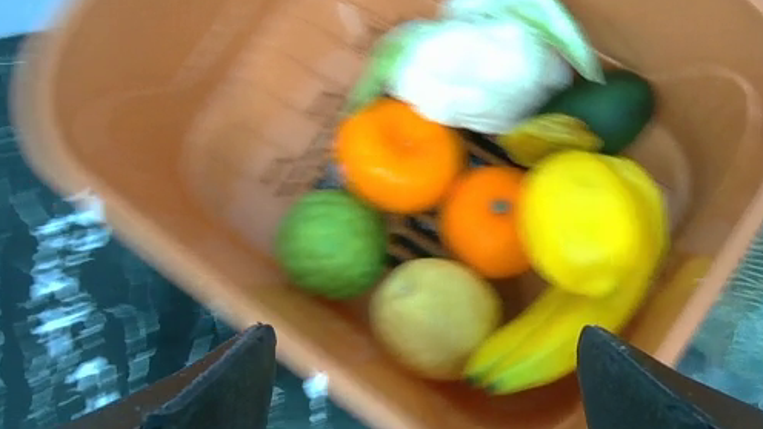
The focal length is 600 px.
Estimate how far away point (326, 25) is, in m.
0.479
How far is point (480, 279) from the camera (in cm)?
38.4
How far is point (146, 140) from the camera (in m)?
0.422
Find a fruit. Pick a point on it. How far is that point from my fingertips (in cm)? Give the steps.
Where the fingertips would meet: at (425, 339), depth ≈ 14.9 cm
Fruit: at (431, 311), depth ≈ 36.1 cm
Ahead = object depth − fingertip depth = 36.1 − 14.9 = 21.2 cm
Right of the fingertips ≈ 0.1 cm
Down from the fingertips ≈ 1.1 cm
Total distance = √(ahead² + right² + down²) = √(21.2² + 0.1² + 1.1²) = 21.2 cm
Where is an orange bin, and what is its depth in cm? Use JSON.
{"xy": [177, 99], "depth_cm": 44.1}
